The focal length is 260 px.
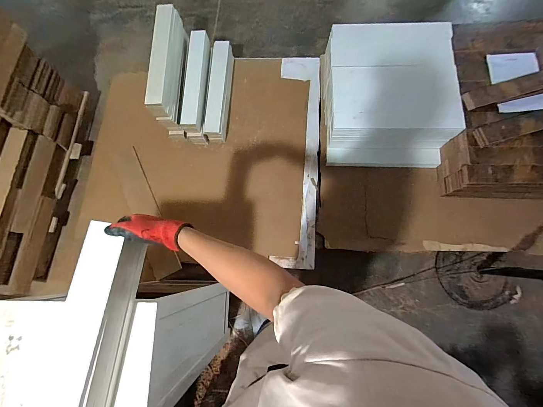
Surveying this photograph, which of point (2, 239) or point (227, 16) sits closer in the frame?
point (2, 239)

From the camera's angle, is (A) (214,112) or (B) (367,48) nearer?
(B) (367,48)

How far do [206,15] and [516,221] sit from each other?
7.127ft

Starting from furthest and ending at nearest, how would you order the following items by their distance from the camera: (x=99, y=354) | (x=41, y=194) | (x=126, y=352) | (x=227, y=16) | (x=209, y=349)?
(x=227, y=16) → (x=41, y=194) → (x=209, y=349) → (x=126, y=352) → (x=99, y=354)

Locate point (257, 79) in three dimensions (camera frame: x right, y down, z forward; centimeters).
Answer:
(-8.3, -72.9, 151.7)

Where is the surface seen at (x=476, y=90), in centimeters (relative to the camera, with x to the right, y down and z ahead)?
(87.5, -48.1, 110.2)

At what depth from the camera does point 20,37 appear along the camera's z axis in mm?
1124

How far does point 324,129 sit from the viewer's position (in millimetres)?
1384

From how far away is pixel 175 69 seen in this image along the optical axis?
128.4cm

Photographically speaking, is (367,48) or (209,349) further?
(367,48)

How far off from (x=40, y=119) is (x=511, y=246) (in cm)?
239.0

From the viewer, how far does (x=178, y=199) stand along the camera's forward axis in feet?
4.495

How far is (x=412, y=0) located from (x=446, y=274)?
5.966ft

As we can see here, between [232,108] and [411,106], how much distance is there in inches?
36.02

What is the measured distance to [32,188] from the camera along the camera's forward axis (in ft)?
4.186

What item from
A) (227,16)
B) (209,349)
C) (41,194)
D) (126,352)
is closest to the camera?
(126,352)

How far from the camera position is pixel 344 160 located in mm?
1361

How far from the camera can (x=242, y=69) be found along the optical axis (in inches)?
59.59

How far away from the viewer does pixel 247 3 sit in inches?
68.92

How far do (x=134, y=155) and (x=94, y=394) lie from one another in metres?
1.213

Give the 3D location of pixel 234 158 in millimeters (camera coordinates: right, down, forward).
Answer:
(-207, -250, 1416)

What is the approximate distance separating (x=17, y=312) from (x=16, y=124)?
3.478ft

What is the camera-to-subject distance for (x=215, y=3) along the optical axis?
176.6 cm
